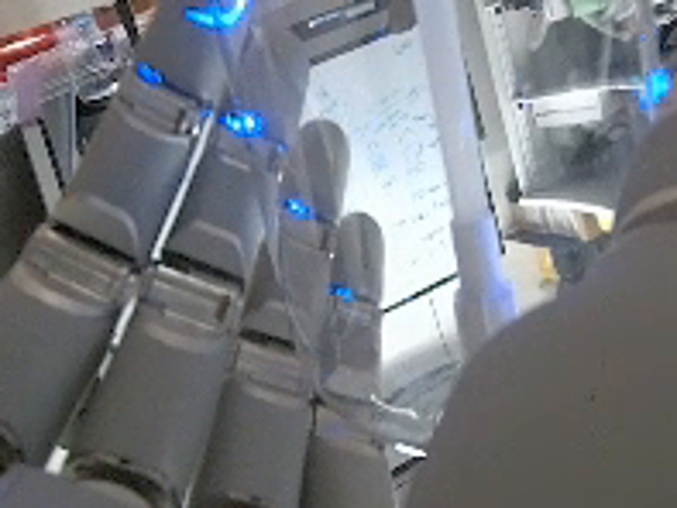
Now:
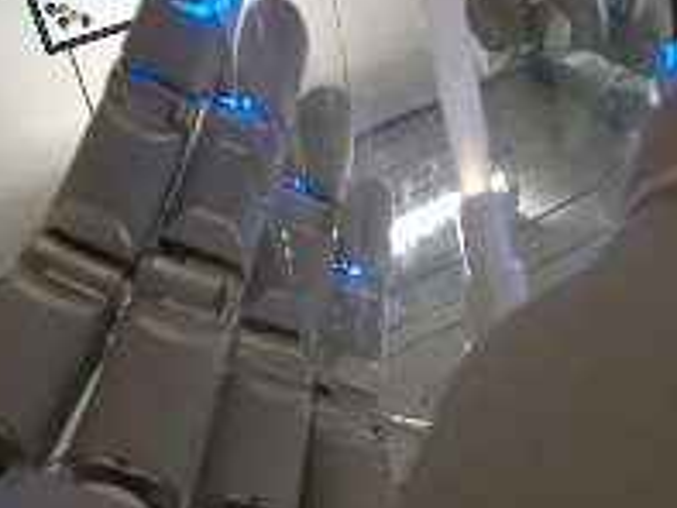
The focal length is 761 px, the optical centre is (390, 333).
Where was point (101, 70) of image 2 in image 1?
hidden
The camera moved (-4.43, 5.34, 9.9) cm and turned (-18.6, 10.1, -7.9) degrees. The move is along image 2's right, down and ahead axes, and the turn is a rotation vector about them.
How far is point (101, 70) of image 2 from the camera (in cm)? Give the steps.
Match in image 1: hidden, so can't triangulate
Depth by eye ~ 230.1 cm
